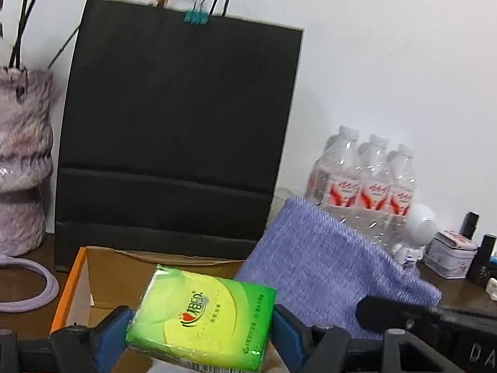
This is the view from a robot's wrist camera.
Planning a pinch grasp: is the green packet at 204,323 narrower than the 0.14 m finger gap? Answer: yes
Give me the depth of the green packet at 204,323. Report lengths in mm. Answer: The green packet at 204,323 sits about 137 mm away.
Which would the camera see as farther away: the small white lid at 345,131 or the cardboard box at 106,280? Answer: The small white lid.
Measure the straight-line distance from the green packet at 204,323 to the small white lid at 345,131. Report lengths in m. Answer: Close to 0.425 m.
